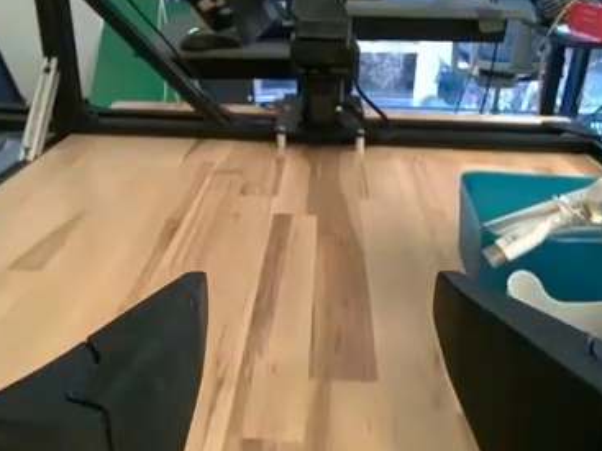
**Question:** How far must you still advance to be level with the teal bin at (x=588, y=273)? Report lengths in cm. Tell me briefly.
**Answer:** Looks like 21 centimeters.

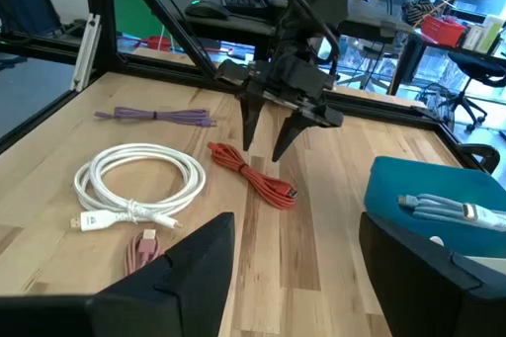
**Question:** How far must you still advance to be level with the teal bin at (x=402, y=177)? Report lengths in cm. Tell me briefly.
**Answer:** Looks like 33 centimeters.

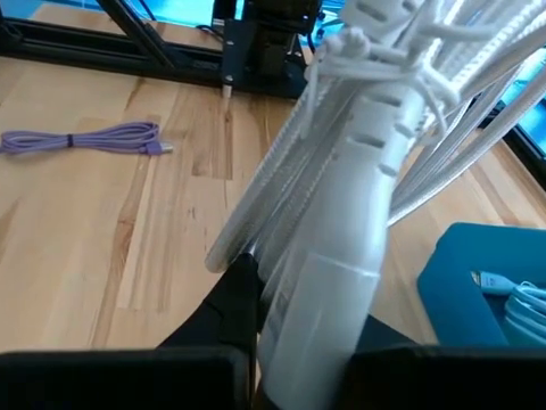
**Question:** How far must you still advance to be level with the teal bin at (x=540, y=256)? Report lengths in cm. Tell me briefly.
**Answer:** Looks like 19 centimeters.

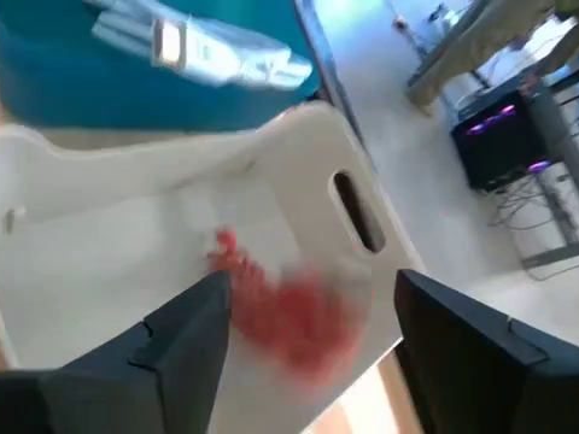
**Question:** How far must you still advance to be level with the teal bin at (x=72, y=83)? Report lengths in cm. Tell me briefly.
**Answer:** Looks like 9 centimeters.

